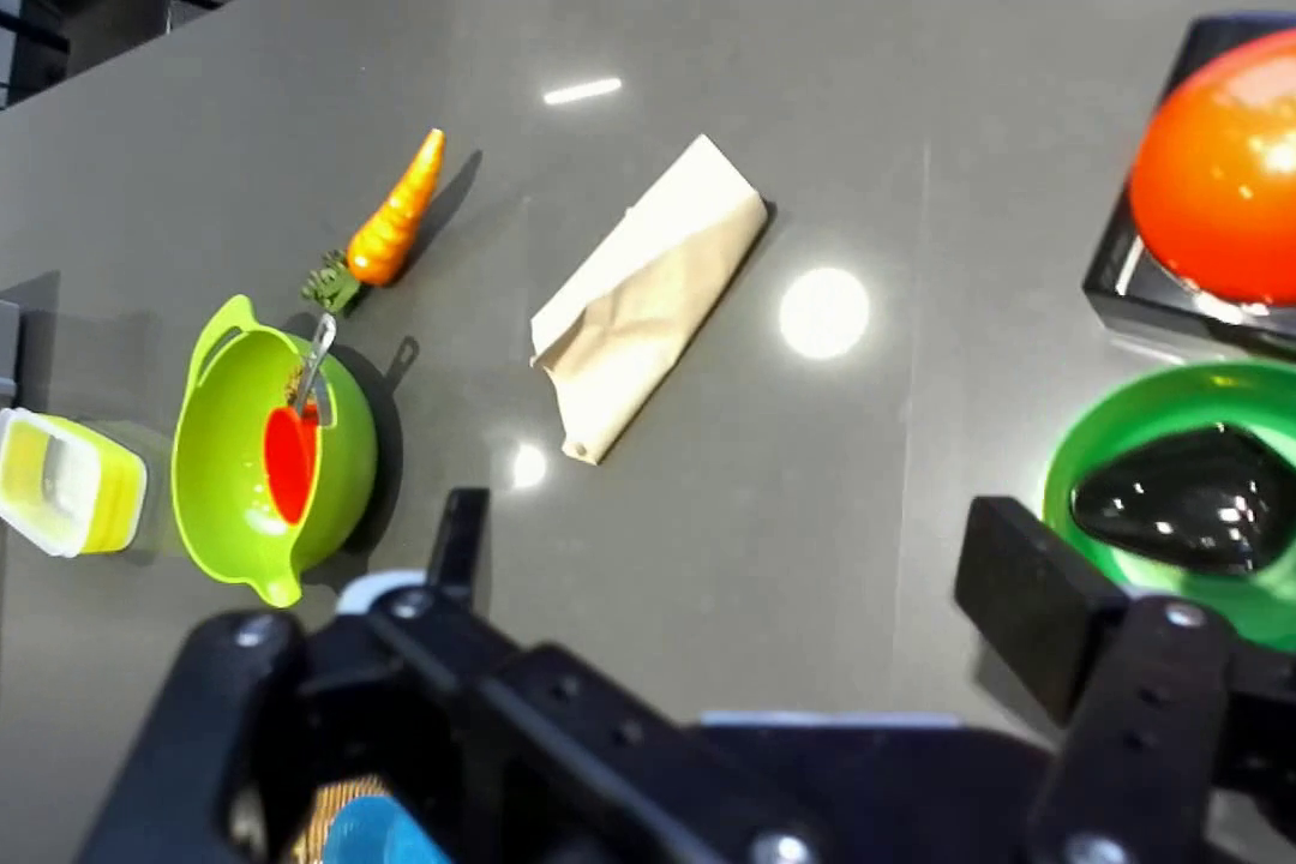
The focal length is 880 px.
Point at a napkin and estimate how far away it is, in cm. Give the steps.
Pixel: (611, 331)
Edges: (558, 400), (735, 169)
Size in the image = √((735 - 558)² + (400 - 169)²) = 291 px
True size ≈ 17.0 cm
Distance = focal length × true size / size in the image = 880 × 17.0 / 291 = 51.4 cm
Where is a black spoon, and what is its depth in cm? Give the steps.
Pixel: (1198, 502)
Edges: (1183, 566), (1227, 425)
Size in the image = √((1227 - 1183)² + (566 - 425)²) = 148 px
True size ≈ 5.8 cm
Distance = focal length × true size / size in the image = 880 × 5.8 / 148 = 34.5 cm
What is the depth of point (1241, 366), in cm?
32.2
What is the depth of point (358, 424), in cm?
62.1
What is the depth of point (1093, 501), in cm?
36.2
